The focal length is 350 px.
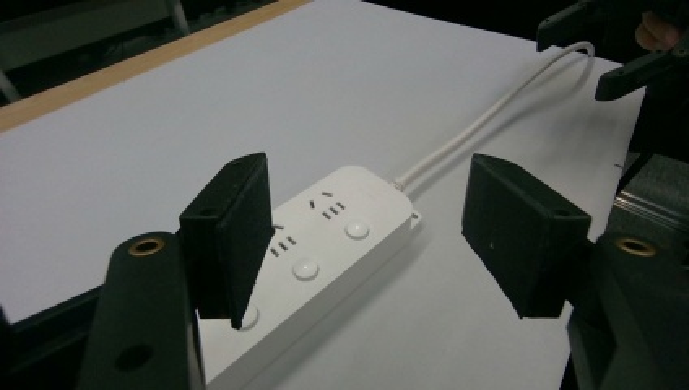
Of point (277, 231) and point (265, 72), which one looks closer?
point (277, 231)

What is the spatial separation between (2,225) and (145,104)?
0.579ft

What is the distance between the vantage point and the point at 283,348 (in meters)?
0.201

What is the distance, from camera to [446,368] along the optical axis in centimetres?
19.6

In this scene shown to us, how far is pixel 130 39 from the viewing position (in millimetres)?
1938

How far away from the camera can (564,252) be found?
7.6 cm

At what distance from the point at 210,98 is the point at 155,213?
17.2cm

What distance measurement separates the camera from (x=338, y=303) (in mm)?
223

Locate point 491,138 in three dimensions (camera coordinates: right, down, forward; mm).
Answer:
(142, -55, 340)

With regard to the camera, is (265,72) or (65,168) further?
(265,72)

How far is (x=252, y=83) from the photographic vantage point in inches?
16.54

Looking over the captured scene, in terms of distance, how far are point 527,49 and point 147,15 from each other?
1860 mm

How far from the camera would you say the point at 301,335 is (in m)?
0.208

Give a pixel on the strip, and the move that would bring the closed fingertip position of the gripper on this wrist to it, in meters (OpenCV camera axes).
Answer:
(342, 231), offset (-0.006, 0.028, 0.118)

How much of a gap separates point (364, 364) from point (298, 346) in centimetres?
4.0

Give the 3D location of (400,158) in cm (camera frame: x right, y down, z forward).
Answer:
(5.1, -3.4, 32.2)

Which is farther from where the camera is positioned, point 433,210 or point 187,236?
point 433,210

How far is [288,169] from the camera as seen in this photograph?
0.313m
